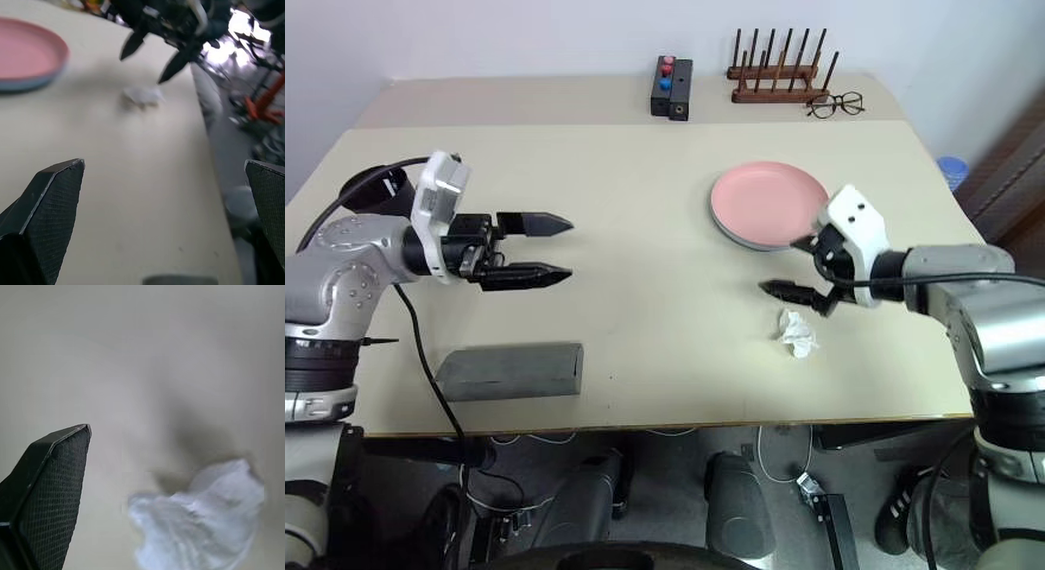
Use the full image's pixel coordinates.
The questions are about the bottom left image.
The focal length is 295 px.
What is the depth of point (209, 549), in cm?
14.8
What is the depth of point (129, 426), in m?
0.169
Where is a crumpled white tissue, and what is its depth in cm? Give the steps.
Location: (200, 532)
Opposite edges: (136, 554), (262, 506)
Span in pixels = √((262 − 136)² + (554 − 506)²) = 135 px
Real span ≈ 6.9 cm
Depth = focal length × real span ÷ span in pixels = 295 × 6.9 ÷ 135 = 15.1 cm
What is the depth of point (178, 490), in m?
0.158
